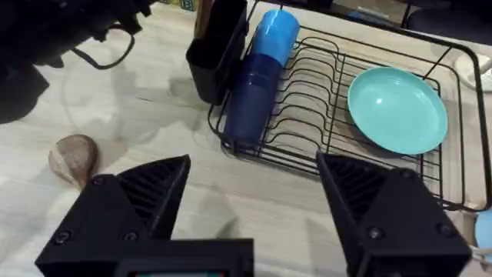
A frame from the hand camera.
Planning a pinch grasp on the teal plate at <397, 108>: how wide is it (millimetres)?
176 millimetres
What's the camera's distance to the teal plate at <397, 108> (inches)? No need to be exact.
20 inches
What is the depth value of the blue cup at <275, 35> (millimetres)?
477 millimetres
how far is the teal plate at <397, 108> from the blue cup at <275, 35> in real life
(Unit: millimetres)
258 millimetres
